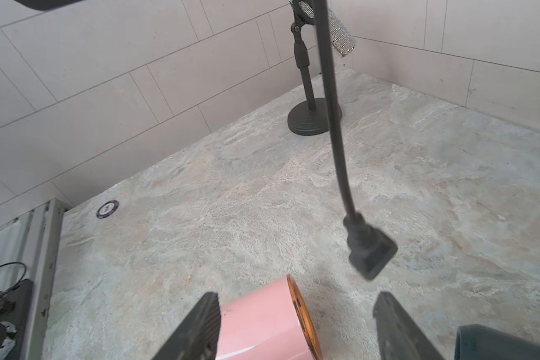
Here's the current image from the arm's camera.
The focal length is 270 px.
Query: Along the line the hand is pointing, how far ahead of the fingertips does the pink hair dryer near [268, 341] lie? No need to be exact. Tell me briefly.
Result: Approx. 76 millimetres.
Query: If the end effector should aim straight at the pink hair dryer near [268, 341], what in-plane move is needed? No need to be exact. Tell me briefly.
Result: Slide 24 millimetres to the left and 149 millimetres down.
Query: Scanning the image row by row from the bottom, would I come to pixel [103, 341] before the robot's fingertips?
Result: Yes.
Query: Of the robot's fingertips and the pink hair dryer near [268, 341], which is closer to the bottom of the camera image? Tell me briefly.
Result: The pink hair dryer near [268, 341] is closer to the bottom edge than the robot's fingertips.
